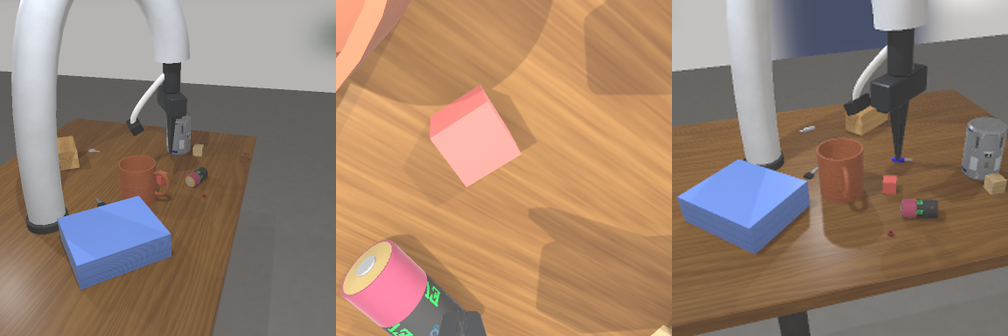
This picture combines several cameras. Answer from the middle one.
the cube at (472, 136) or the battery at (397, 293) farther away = The battery
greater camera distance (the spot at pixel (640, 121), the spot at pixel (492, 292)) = The spot at pixel (492, 292)
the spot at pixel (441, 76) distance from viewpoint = 15.6 cm
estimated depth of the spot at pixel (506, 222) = 19.4 cm
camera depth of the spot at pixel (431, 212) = 18.5 cm
